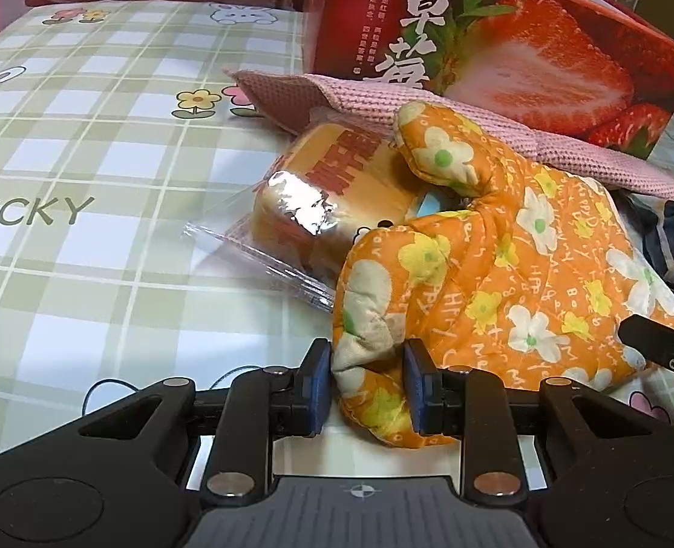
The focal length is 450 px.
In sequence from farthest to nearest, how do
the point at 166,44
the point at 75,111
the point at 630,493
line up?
1. the point at 166,44
2. the point at 75,111
3. the point at 630,493

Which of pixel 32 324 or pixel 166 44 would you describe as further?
pixel 166 44

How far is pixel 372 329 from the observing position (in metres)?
0.136

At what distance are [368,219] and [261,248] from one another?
5.1 cm

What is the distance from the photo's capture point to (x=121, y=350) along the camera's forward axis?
15.6 cm

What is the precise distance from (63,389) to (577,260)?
211mm

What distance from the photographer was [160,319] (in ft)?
0.555

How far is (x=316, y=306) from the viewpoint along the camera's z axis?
0.613 feet

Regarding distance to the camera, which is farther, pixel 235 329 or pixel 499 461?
pixel 235 329

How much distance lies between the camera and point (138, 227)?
0.199 meters

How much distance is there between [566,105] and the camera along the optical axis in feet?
0.934

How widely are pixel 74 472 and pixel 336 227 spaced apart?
0.128 metres

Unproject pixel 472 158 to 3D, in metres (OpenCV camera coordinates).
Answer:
(0.053, -0.045, 0.170)

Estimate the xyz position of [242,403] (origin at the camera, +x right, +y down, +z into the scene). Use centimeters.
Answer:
(-1.9, 2.6, 8.9)

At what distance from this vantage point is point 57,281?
17.0 centimetres

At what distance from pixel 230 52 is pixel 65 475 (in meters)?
0.359

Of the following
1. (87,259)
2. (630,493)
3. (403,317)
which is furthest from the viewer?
(87,259)

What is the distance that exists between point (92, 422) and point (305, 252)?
11.5 centimetres

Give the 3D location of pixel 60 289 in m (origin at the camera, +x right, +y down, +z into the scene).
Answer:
(-0.117, 0.008, 0.167)

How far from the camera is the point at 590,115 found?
0.291 m

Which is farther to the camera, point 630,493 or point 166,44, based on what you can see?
point 166,44

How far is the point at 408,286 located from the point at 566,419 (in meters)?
0.072

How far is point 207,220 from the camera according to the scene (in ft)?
0.690
